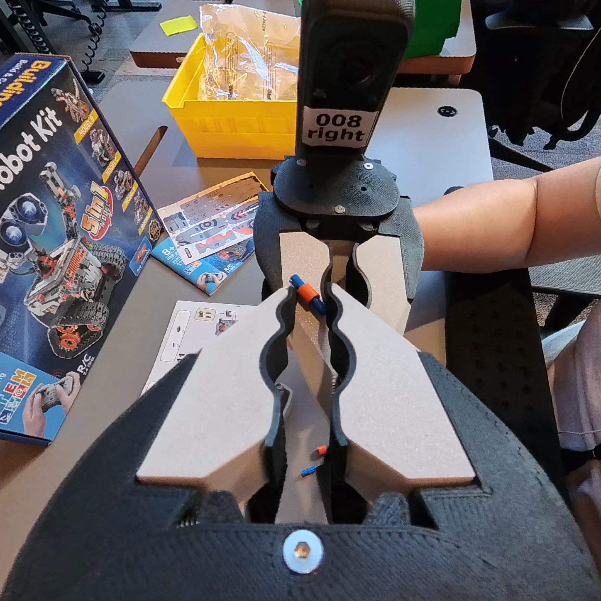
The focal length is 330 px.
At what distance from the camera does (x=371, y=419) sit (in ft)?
0.24

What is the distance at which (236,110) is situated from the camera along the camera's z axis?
0.52 meters

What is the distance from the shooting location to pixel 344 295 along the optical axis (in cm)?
12.3

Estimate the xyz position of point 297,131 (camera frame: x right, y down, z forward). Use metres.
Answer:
(-0.002, -0.096, 0.196)

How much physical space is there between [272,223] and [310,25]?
82mm

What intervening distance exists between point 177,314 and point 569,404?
45.5 centimetres

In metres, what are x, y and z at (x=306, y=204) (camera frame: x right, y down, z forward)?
(0.003, -0.051, 0.184)

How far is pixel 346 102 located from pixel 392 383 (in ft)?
0.48

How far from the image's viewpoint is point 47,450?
1.189 ft

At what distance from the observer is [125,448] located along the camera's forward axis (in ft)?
0.23

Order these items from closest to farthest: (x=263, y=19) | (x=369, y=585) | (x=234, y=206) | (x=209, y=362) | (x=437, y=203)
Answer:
(x=369, y=585) < (x=209, y=362) < (x=437, y=203) < (x=234, y=206) < (x=263, y=19)

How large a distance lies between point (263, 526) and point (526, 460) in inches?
2.06

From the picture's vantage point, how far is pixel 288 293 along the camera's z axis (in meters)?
0.12

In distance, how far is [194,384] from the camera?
85 mm

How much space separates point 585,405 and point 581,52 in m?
1.11

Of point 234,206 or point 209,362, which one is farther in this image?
point 234,206

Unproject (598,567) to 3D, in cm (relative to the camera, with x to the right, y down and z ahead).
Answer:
(29.1, 26.1, 30.1)

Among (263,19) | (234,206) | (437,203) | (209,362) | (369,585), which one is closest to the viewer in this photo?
(369,585)

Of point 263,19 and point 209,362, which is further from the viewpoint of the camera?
point 263,19

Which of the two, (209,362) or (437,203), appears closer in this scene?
(209,362)

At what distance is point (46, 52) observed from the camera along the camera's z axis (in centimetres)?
187.6

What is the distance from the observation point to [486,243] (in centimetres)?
35.5

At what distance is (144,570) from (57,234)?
37.8 centimetres
